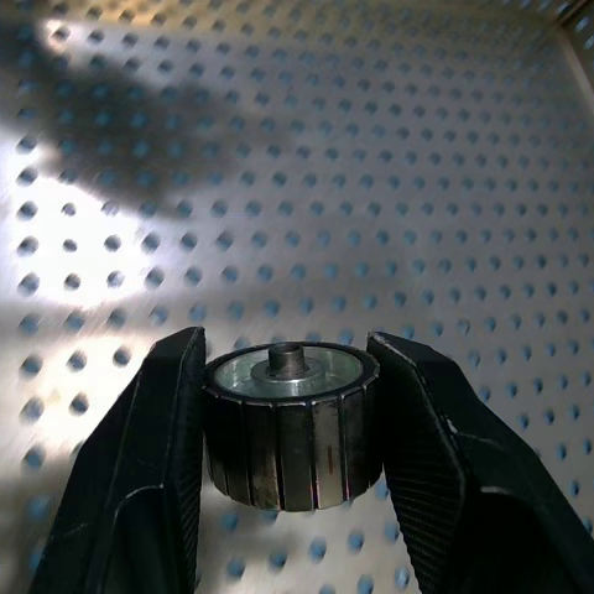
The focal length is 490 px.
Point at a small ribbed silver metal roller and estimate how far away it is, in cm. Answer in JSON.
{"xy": [288, 425], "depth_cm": 7.5}
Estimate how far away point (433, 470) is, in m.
0.067
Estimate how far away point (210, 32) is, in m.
0.239
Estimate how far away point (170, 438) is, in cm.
6.5
